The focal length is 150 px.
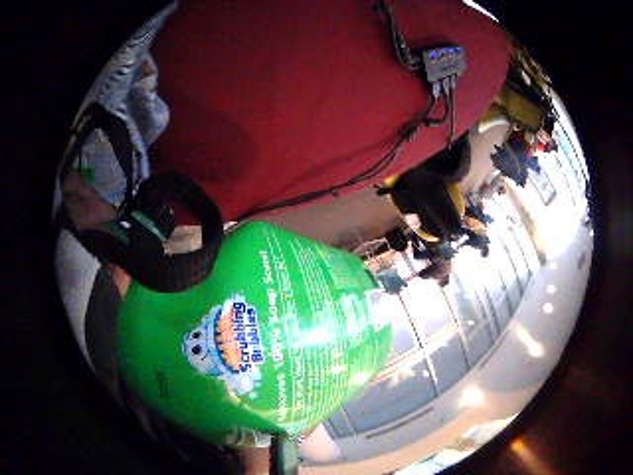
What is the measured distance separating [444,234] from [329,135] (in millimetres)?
859

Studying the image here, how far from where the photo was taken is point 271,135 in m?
0.120

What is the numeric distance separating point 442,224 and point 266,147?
0.891 metres

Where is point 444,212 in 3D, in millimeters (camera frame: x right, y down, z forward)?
(675, -88, 670)

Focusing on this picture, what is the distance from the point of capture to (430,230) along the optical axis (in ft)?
2.418

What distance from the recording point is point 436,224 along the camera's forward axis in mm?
691

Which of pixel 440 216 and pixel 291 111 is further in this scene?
pixel 440 216

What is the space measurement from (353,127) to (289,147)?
0.071m

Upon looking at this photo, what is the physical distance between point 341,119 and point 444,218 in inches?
33.31

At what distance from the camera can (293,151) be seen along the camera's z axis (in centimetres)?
14.2

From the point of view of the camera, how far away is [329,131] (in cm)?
13.6

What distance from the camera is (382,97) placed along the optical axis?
0.114m

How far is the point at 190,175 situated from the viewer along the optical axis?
0.112 metres

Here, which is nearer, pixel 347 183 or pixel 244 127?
pixel 244 127

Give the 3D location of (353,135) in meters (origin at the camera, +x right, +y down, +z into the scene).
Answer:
(0.035, -0.104, 0.147)

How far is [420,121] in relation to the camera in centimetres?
14.5

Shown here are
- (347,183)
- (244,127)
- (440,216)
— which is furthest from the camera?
(440,216)

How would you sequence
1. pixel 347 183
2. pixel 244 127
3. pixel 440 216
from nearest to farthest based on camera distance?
pixel 244 127, pixel 347 183, pixel 440 216

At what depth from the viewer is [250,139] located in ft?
0.376

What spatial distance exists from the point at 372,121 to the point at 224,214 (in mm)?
213

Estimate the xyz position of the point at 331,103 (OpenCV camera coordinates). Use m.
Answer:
(0.009, -0.115, 0.111)

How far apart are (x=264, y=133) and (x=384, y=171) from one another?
0.178m
